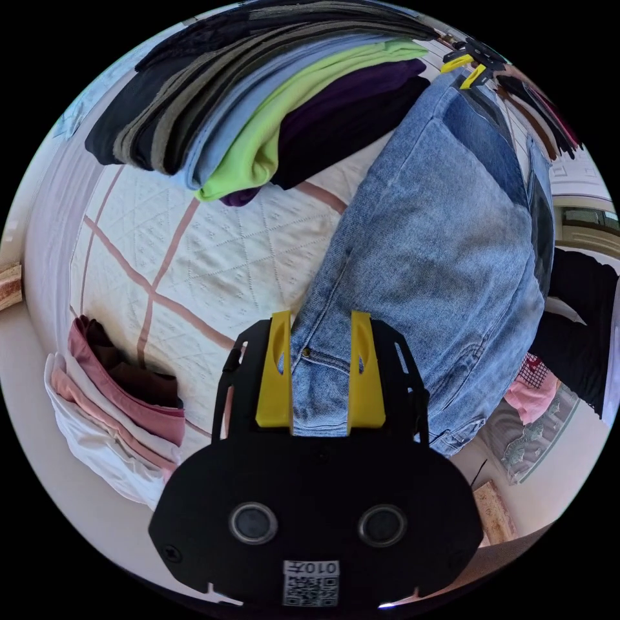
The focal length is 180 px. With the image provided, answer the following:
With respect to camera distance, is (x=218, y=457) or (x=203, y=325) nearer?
(x=218, y=457)

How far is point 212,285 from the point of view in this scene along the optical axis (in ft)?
0.45

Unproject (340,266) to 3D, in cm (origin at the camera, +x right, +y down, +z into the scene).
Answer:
(2.1, -3.8, 13.3)

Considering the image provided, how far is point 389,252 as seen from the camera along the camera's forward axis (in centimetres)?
13.4

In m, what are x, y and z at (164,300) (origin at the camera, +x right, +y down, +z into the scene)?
(-0.141, -0.015, 0.139)

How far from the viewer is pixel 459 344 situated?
14.7 cm

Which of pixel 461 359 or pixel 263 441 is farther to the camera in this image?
pixel 461 359

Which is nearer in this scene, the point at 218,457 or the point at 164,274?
the point at 218,457

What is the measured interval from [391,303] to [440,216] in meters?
0.09

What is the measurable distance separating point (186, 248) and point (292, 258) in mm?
93

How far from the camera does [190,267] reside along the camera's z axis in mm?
131

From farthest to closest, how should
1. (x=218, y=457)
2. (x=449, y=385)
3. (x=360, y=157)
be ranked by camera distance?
(x=449, y=385)
(x=360, y=157)
(x=218, y=457)

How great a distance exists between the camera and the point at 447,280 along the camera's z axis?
0.457ft

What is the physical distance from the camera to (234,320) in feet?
0.48

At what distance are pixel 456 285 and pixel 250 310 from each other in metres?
0.19

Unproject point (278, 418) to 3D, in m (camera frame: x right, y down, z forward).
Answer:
(-0.013, 0.039, 0.063)

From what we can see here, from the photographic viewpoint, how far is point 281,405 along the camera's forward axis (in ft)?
0.22

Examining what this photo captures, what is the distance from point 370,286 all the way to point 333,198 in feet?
0.25

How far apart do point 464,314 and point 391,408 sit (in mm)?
142

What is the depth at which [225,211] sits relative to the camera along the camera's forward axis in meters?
0.12

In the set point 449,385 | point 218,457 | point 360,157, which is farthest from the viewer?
point 449,385

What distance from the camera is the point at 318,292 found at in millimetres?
136

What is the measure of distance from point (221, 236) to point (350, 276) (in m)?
0.11
